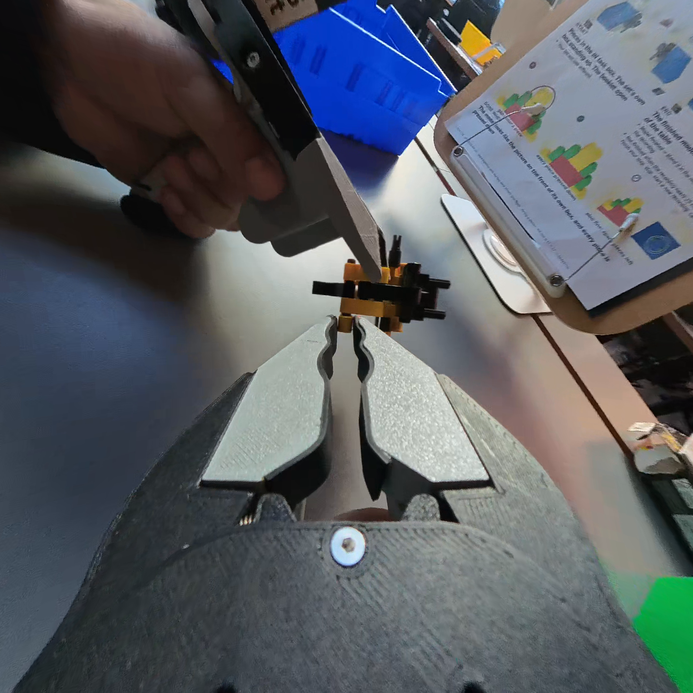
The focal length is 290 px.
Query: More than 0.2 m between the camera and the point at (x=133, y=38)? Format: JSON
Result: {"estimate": false}
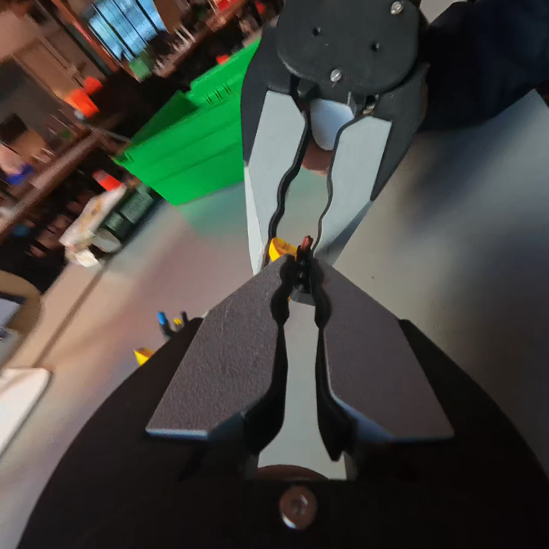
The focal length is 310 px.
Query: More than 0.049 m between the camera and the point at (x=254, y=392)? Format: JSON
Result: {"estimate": true}
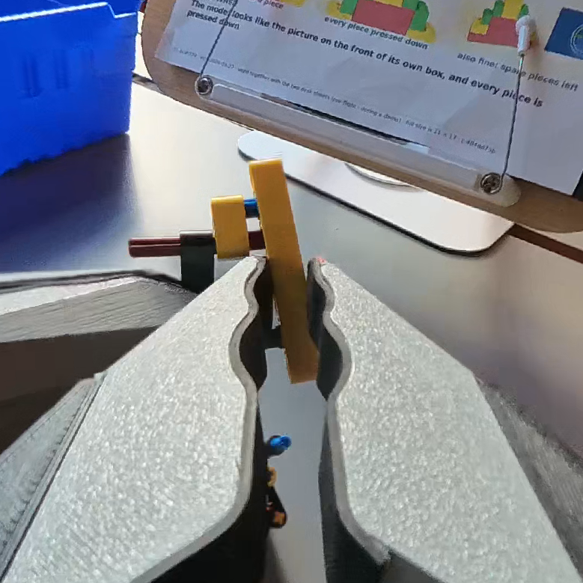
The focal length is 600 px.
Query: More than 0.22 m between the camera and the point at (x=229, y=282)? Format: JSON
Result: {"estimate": false}
